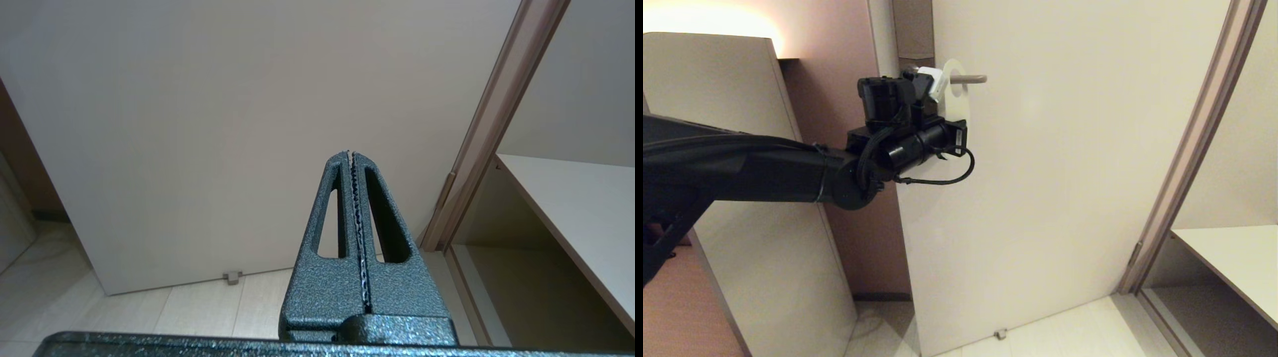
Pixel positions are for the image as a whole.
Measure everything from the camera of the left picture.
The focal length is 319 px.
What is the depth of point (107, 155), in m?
0.589
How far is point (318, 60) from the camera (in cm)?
57.7
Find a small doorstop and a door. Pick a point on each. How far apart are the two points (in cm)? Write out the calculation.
Small doorstop: pixel (231, 277), depth ≈ 84.0 cm
Door: pixel (198, 123), depth ≈ 59.7 cm
Gap in the image plane ≈ 36.5 cm
Depth gap = 84.0 − 59.7 = 24.3 cm
Straight-line distance = √(gap in the image plane² + depth gap²) = √(36.5² + 24.3²) = 43.8 cm
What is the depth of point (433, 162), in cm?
79.1
